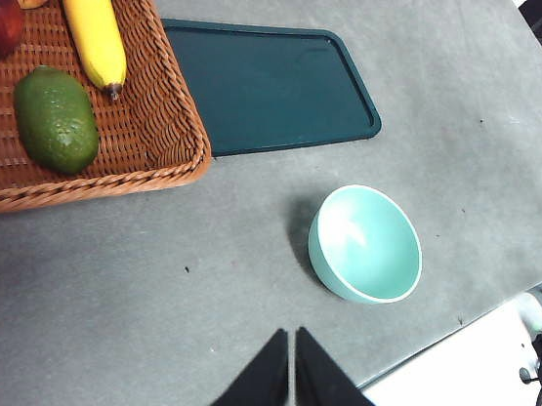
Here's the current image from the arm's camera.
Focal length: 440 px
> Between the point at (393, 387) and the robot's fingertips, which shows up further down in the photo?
the point at (393, 387)
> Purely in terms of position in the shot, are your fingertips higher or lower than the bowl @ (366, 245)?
lower
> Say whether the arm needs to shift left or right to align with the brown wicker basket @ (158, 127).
left
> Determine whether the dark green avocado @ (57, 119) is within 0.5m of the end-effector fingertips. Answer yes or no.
yes
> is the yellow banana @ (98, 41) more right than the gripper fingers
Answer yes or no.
no
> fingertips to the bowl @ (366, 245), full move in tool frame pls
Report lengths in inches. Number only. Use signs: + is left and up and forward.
(-3, -4, 14)
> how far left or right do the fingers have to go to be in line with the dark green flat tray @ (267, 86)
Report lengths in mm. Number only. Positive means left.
30
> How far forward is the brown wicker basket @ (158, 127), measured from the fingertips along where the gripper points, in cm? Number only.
29
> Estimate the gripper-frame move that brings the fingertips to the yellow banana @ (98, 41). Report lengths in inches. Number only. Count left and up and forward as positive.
(6, 4, 12)
